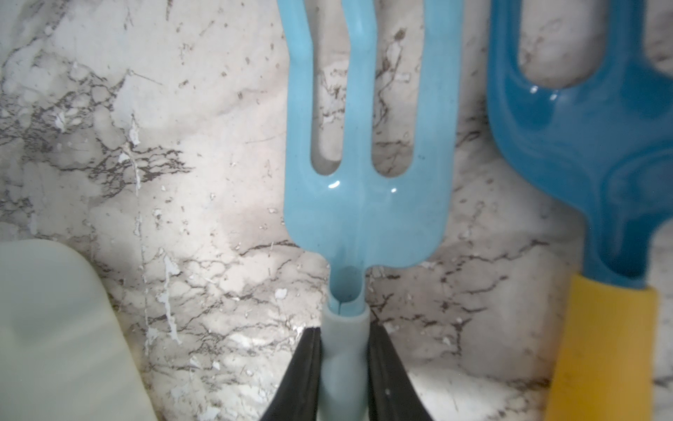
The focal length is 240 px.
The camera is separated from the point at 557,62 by 7.7 centimeters.
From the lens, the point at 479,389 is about 9.2 centimeters away.
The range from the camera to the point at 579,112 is 7.1 centimeters.
